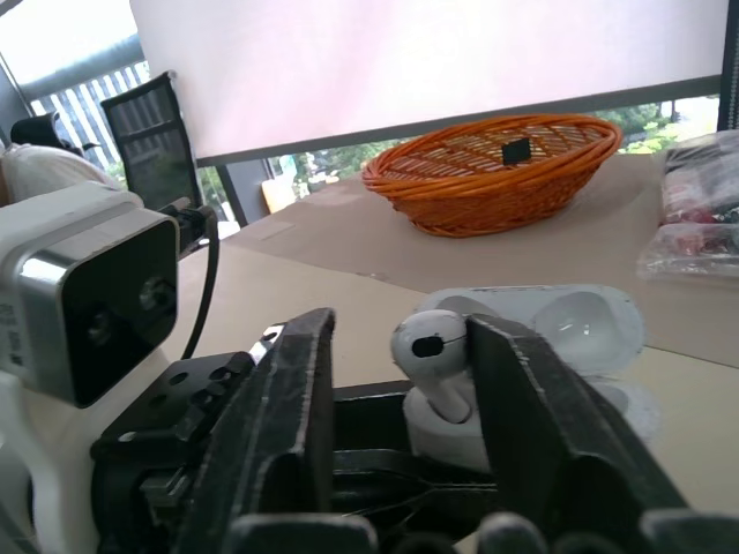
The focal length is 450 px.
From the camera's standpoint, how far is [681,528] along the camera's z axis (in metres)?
0.05

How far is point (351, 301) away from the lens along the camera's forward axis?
413mm

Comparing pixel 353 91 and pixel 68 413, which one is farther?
pixel 353 91

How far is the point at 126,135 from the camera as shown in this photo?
1.30 meters

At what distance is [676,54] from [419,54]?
1.427ft

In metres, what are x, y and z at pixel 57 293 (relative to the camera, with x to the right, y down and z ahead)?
(-0.064, 0.003, 0.090)

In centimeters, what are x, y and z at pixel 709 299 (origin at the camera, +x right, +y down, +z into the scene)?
(22.3, 1.4, 29.5)

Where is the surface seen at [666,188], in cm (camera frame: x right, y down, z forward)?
(25.1, -7.6, 38.0)

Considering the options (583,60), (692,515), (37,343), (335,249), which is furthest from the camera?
(583,60)

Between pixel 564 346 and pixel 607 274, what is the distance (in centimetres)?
28.3

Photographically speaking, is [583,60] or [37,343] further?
[583,60]

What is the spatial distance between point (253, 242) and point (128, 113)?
918mm

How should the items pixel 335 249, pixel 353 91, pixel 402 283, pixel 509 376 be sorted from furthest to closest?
pixel 353 91, pixel 335 249, pixel 402 283, pixel 509 376

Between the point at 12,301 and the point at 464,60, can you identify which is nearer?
the point at 12,301

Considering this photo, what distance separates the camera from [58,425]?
0.11 m

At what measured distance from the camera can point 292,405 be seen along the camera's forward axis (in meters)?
0.06

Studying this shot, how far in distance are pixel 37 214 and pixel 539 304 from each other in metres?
0.12

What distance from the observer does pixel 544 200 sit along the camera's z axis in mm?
424

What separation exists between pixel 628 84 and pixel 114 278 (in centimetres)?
82.3

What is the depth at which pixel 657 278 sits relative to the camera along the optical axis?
321 millimetres

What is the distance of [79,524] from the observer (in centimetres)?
11.5

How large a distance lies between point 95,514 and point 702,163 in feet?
1.56

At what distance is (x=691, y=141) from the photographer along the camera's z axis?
0.43 m
